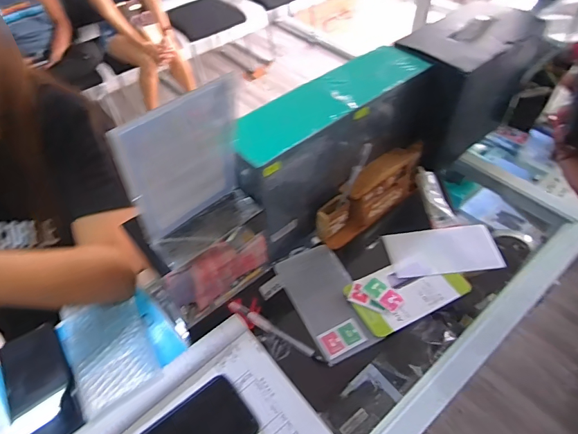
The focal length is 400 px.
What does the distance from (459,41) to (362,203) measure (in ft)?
0.945

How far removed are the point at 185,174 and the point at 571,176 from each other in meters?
0.413

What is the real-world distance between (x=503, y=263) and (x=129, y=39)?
2.196 m

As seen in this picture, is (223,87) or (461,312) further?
(461,312)

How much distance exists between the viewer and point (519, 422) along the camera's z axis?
1.365 m

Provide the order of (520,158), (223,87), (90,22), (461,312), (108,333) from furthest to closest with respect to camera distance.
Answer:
(90,22) > (520,158) > (461,312) > (108,333) > (223,87)

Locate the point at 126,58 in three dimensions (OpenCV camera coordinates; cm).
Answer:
(-91.0, -88.4, 222.7)

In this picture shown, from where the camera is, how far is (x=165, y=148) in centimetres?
38.5

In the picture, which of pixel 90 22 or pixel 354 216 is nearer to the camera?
pixel 354 216

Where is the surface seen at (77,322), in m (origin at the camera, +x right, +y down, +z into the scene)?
(-0.281, 0.141, 0.528)

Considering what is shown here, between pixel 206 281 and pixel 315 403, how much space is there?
1.188 feet

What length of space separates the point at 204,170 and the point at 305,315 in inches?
9.57

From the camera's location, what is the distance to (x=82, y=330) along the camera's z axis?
1.711 feet

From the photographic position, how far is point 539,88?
74.1 cm

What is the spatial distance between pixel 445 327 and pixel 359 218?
0.977 ft

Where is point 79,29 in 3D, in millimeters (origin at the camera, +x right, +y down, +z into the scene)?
(-1235, -1101, 2335)

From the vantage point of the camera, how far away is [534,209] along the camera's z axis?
682mm

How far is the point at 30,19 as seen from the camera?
6.520ft

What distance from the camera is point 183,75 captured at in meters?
2.432

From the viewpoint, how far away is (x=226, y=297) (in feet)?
1.848

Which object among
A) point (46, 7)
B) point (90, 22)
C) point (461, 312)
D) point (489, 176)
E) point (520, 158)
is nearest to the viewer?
point (489, 176)

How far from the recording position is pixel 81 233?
1.787 ft

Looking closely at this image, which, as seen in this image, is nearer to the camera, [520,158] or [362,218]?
[362,218]
